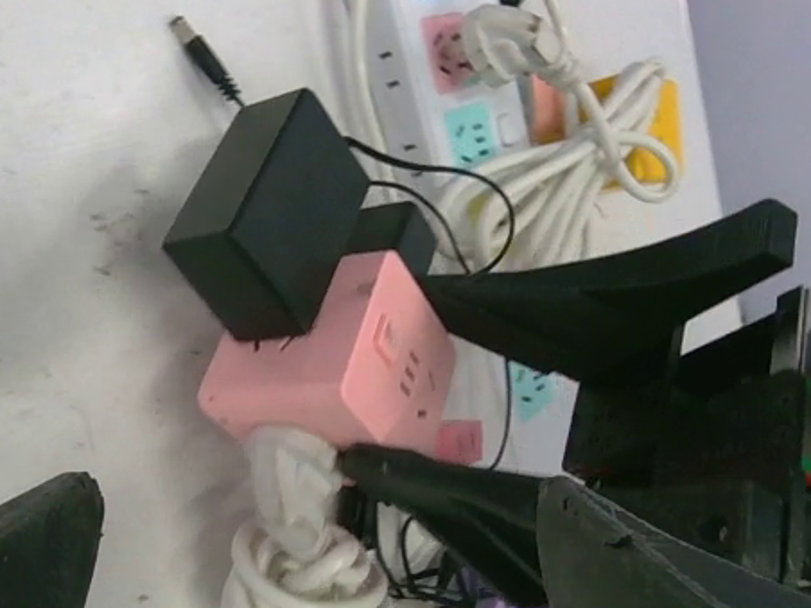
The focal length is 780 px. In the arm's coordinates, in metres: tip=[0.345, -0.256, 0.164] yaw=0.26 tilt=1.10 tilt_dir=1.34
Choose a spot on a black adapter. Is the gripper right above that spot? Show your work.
Black adapter: at (253, 246)
Where the gripper would land: (23, 452)
Gap right in the picture ≈ 0.035 m
Gap up in the picture ≈ 0.063 m
Picture right, in the arm's axes = (cos(yaw), sin(yaw)) = (cos(0.26), sin(0.26)) = (0.966, 0.257)
Picture up, in the arm's axes = (-sin(yaw), cos(yaw)) = (-0.257, 0.966)
Move = gap right · picture right + gap up · picture up = 0.035 · (0.966, 0.257) + 0.063 · (-0.257, 0.966) = (0.018, 0.070) m
Goal = tip + move = (0.345, -0.256) + (0.018, 0.070) = (0.363, -0.186) m
Distance to move = √(0.018² + 0.070²) = 0.072 m
Lined up (within 0.02 m)? 0.072 ≥ 0.02, so no
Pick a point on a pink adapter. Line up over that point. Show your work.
Pink adapter: at (348, 382)
Where the gripper would land: (23, 452)
Gap right in the picture ≈ 0.058 m
Gap up in the picture ≈ 0.023 m
Picture right, in the arm's axes = (cos(yaw), sin(yaw)) = (cos(0.26), sin(0.26)) = (0.966, 0.257)
Picture up, in the arm's axes = (-sin(yaw), cos(yaw)) = (-0.257, 0.966)
Move = gap right · picture right + gap up · picture up = 0.058 · (0.966, 0.257) + 0.023 · (-0.257, 0.966) = (0.050, 0.037) m
Goal = tip + move = (0.345, -0.256) + (0.050, 0.037) = (0.395, -0.219) m
Distance to move = √(0.050² + 0.037²) = 0.062 m
Lined up before the move (within 0.02 m)? 0.062 ≥ 0.02, so no
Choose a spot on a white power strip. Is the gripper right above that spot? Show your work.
White power strip: at (454, 121)
Where the gripper would land: (23, 452)
Gap right in the picture ≈ 0.184 m
Gap up in the picture ≈ 0.152 m
Picture right, in the arm's axes = (cos(yaw), sin(yaw)) = (cos(0.26), sin(0.26)) = (0.966, 0.257)
Picture up, in the arm's axes = (-sin(yaw), cos(yaw)) = (-0.257, 0.966)
Move = gap right · picture right + gap up · picture up = 0.184 · (0.966, 0.257) + 0.152 · (-0.257, 0.966) = (0.139, 0.194) m
Goal = tip + move = (0.345, -0.256) + (0.139, 0.194) = (0.484, -0.062) m
Distance to move = √(0.139² + 0.194²) = 0.239 m
Lined up (within 0.02 m)? 0.239 ≥ 0.02, so no
